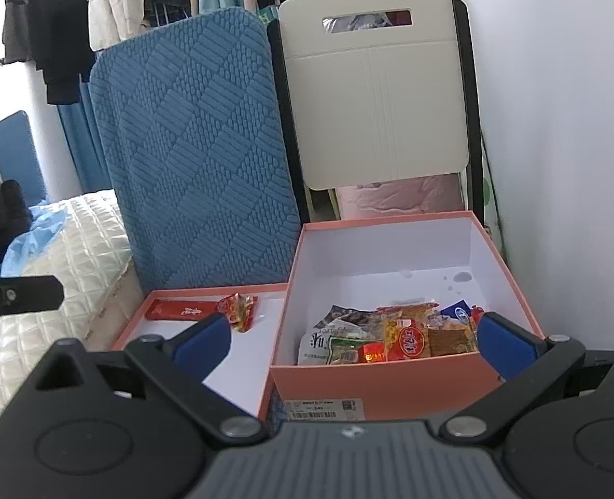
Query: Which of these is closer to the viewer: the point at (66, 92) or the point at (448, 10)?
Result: the point at (448, 10)
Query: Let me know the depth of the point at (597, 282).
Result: 52.3 cm
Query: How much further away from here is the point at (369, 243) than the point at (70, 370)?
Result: 56.3 cm
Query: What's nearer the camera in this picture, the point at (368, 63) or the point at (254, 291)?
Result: the point at (368, 63)
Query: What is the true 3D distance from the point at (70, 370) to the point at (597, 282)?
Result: 70.8 cm
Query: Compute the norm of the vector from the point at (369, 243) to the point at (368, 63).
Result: 29.7 cm
